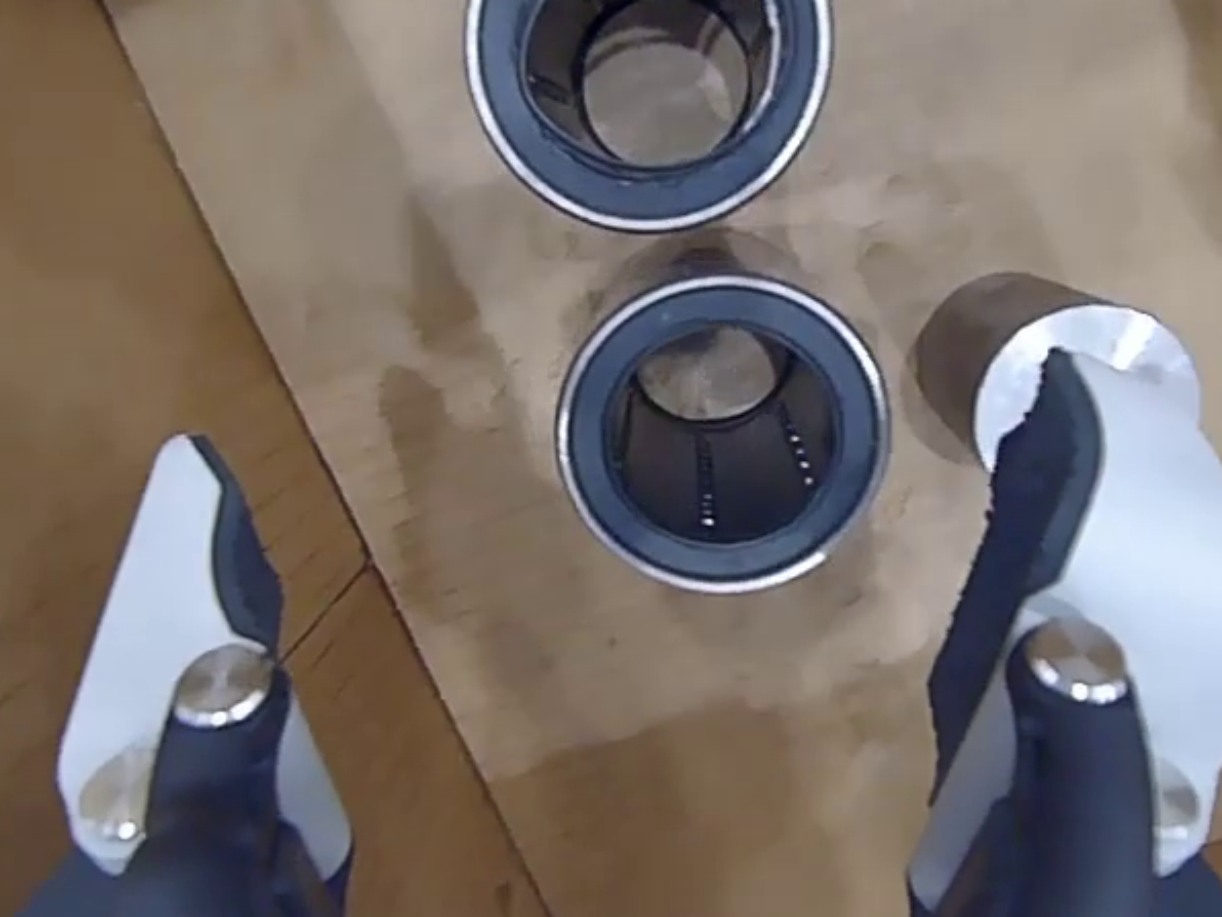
### Which side of the larger tube near (x=646, y=37) is the solid metal cylinder on in the image, left or right?
Right

### Is the smaller tube near (x=724, y=431) thinner than 9 cm in width? True or false?
True

### In terms of the image's left and right, which way does the solid metal cylinder go to reach the smaller tube near (x=724, y=431)?
Left

### can you tell me if the larger tube near (x=646, y=37) is down or up from the smaller tube near (x=724, y=431) in the picture?
Up

### Should the larger tube near (x=646, y=37) go down or up in the frame in order to reach the solid metal cylinder?
Down

